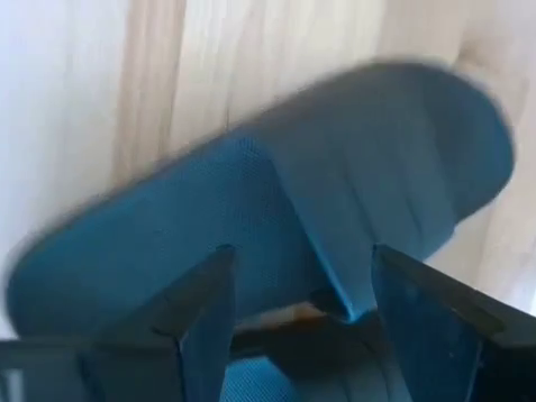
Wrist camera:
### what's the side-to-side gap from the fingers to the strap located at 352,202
1.7 cm right

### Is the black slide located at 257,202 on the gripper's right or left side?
left

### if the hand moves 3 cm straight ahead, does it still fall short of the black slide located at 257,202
yes

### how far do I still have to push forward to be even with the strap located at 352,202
3.1 cm

